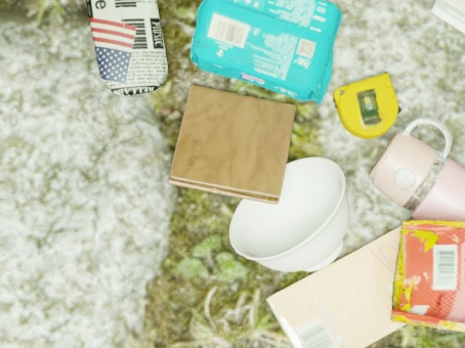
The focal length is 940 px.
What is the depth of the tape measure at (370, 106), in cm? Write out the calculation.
Opposite edges: (339, 117), (397, 99)
Real size ≈ 5.8 cm
Size in pixels = √((397 − 339)² + (117 − 99)²) = 61 px
Distance from the camera = focal length × real size ÷ size in pixels = 940 × 5.8 ÷ 61 = 89.4 cm
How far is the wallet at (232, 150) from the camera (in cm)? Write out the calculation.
Opposite edges: (178, 136), (287, 158)
Real size ≈ 10.1 cm
Size in pixels = √((287 − 178)² + (158 − 136)²) = 111 px
Distance from the camera = focal length × real size ÷ size in pixels = 940 × 10.1 ÷ 111 = 85.5 cm
